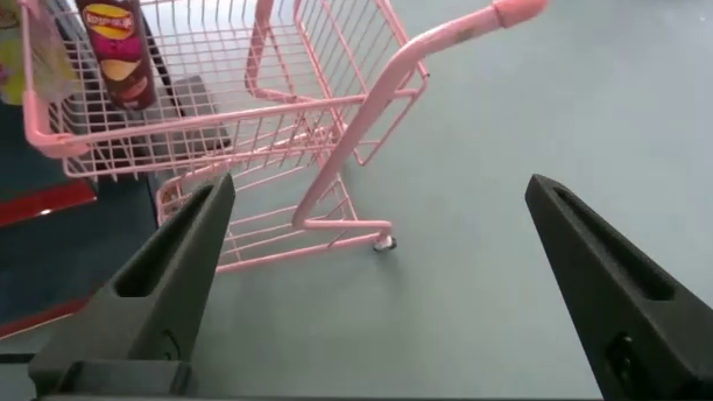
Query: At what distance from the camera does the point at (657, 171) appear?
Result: Somewhere near 159.9 centimetres.
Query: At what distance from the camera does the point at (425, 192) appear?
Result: Somewhere near 135.0 centimetres.
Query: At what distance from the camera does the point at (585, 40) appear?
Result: Somewhere near 185.5 centimetres.
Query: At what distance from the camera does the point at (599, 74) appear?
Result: Somewhere near 177.6 centimetres.
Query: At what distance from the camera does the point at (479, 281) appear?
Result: Somewhere near 125.7 centimetres.
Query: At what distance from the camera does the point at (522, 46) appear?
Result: Somewhere near 174.4 centimetres.
